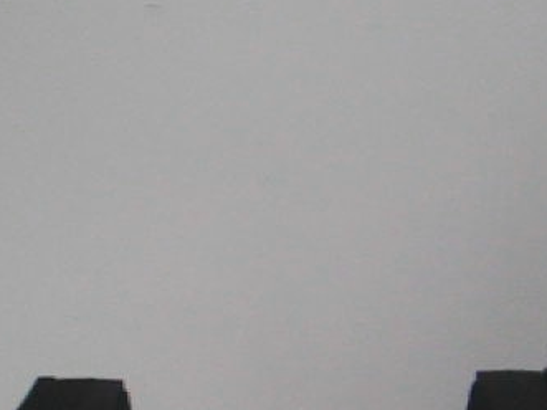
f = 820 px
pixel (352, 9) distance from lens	73.0cm
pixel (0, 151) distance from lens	74.8cm
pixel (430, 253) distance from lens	75.3cm
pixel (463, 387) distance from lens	76.6cm
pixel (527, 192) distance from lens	74.6cm
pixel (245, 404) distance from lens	77.1cm
